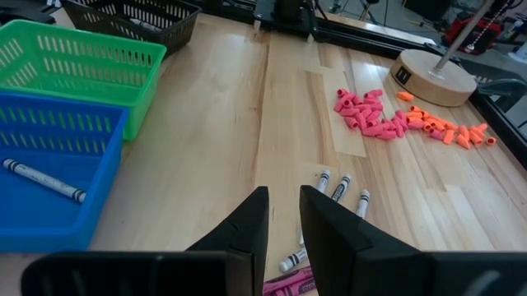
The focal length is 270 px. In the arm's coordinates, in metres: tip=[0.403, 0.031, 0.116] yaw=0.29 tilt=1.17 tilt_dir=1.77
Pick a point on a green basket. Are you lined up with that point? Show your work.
Green basket: pixel (64, 62)
Going straight down, the gripper lands at: (240, 293)
Gap right in the picture: about -0.219 m
Gap up in the picture: about 0.215 m
Picture right, in the arm's axes = (cos(yaw), sin(yaw)) = (cos(0.29), sin(0.29)) = (0.958, 0.286)
Picture up, in the arm's axes = (-sin(yaw), cos(yaw)) = (-0.286, 0.958)
Move = gap right * picture right + gap up * picture up = -0.219 * (0.958, 0.286) + 0.215 * (-0.286, 0.958) = (-0.271, 0.143) m
New position = tip + move = (0.403, 0.031) + (-0.271, 0.143) = (0.132, 0.174) m
Length of the move = sqrt((-0.271)^2 + 0.143^2) = 0.306 m
Lined up (within 0.02 m)? 0.306 >= 0.02, so no
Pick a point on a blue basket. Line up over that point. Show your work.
Blue basket: pixel (61, 134)
Going straight down, the gripper lands at: (240, 293)
Gap right in the picture: about -0.166 m
Gap up in the picture: about 0.105 m
Picture right, in the arm's axes = (cos(yaw), sin(yaw)) = (cos(0.29), sin(0.29)) = (0.958, 0.286)
Picture up, in the arm's axes = (-sin(yaw), cos(yaw)) = (-0.286, 0.958)
Move = gap right * picture right + gap up * picture up = -0.166 * (0.958, 0.286) + 0.105 * (-0.286, 0.958) = (-0.189, 0.053) m
New position = tip + move = (0.403, 0.031) + (-0.189, 0.053) = (0.214, 0.084) m
Length of the move = sqrt((-0.189)^2 + 0.053^2) = 0.196 m
Lined up before the move (within 0.02 m)? 0.196 >= 0.02, so no
